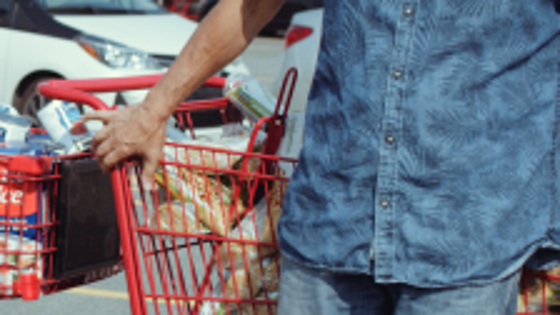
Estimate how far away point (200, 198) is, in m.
2.68
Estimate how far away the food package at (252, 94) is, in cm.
292.8
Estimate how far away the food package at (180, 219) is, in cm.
267.2
